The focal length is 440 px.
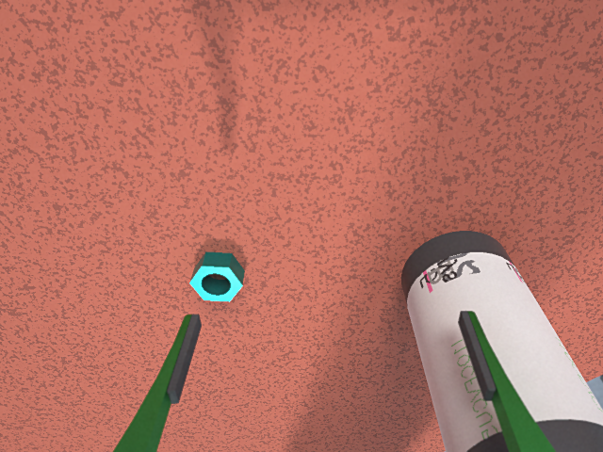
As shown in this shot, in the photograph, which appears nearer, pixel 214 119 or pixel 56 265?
pixel 214 119

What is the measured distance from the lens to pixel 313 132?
16.1 centimetres

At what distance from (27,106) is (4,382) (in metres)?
0.166

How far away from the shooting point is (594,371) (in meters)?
0.240

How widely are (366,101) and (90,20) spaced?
0.092m

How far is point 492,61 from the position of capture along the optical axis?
147 mm

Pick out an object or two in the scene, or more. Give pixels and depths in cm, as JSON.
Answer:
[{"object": "bottle", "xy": [513, 335], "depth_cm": 13.9}, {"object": "nut", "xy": [216, 285], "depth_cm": 19.9}]

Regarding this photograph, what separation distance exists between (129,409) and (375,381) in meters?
0.141

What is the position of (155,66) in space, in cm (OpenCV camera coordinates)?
(-4.8, -5.3, 14.9)

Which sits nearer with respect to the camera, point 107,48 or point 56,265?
point 107,48

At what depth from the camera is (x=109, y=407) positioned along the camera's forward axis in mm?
258

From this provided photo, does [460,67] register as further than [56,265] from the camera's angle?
No

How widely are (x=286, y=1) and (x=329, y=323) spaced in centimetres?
14.4

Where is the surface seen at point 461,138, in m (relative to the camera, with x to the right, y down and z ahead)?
(0.059, -0.032, 0.162)

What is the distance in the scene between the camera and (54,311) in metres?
0.214

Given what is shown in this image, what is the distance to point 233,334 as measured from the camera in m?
0.223

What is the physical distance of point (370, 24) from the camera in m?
0.140

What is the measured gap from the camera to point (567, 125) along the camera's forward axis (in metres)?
0.159
